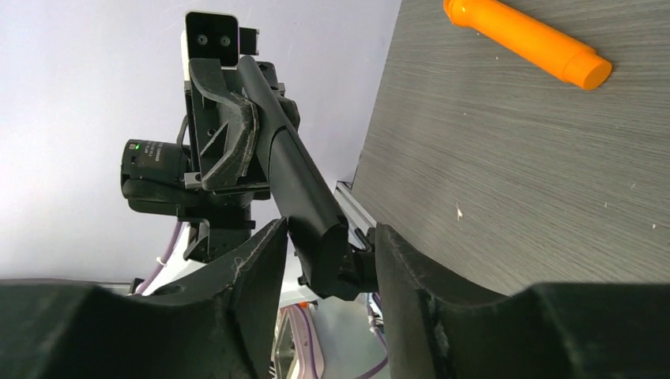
sideways alignment to the orange pen near x=564, y=57 = 197 millimeters to the right
TCP approach offset of the orange pen near x=564, y=57 = 191 millimeters
